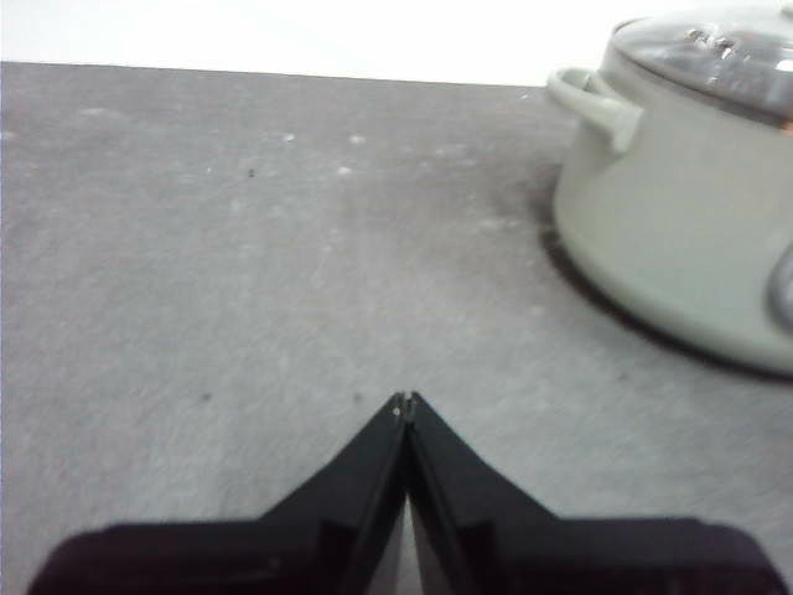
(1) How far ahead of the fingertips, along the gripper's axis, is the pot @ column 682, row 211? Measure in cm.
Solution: 16.9cm
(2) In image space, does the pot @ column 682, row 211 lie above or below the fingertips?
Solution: above
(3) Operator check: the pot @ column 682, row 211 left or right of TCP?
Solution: right
